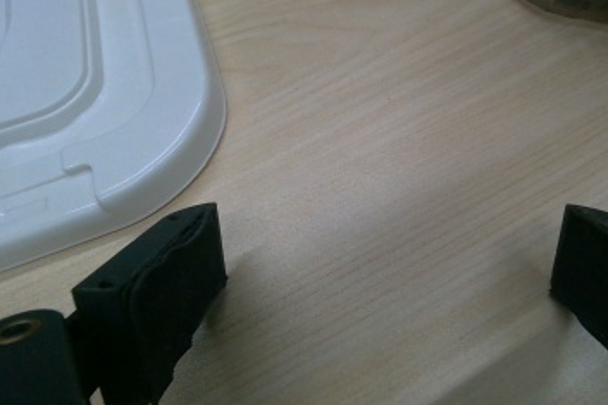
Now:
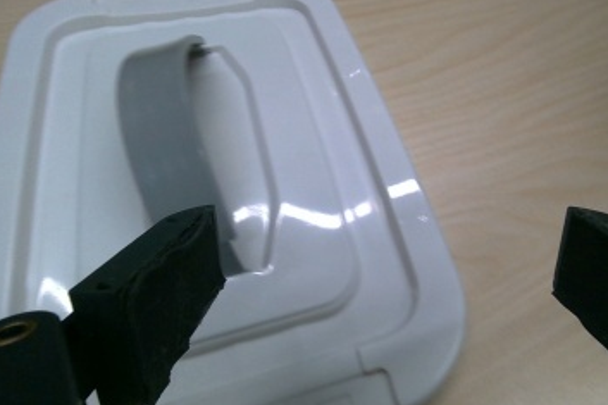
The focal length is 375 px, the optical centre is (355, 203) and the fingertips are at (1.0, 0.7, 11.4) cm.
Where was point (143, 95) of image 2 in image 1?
out of view
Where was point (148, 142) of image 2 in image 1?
out of view
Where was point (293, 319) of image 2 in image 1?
[4, 132]
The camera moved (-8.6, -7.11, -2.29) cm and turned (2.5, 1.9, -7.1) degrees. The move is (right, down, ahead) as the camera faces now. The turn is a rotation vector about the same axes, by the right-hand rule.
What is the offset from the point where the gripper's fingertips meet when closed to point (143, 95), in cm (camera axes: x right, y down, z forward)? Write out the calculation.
Same point in image 1: out of view, so can't triangulate
Estimated depth ≈ 12.9 cm
Right of the camera = (x - centre x) × depth / focal length = (143 - 355) × 12.9 / 375 = -7.3 cm
Down from the camera = (y - centre y) × depth / focal length = (95 - 203) × 12.9 / 375 = -3.7 cm
Offset = (right, down, depth) - fingertips = (-7.3, -3.7, 12.9) - (1.0, 0.7, 11.4) = (-8.3, -4.4, 1.5) cm
Between the fingers? no
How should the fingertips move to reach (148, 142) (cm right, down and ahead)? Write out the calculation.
Same point in image 1: out of view, so can't triangulate
Estimated depth ≈ 12.4 cm
Right of the camera = (x - centre x) × depth / focal length = (148 - 355) × 12.4 / 375 = -6.8 cm
Down from the camera = (y - centre y) × depth / focal length = (142 - 203) × 12.4 / 375 = -2.0 cm
Offset = (right, down, depth) - fingertips = (-6.8, -2.0, 12.4) - (1.0, 0.7, 11.4) = (-7.8, -2.7, 1.0) cm
Between the fingers? no
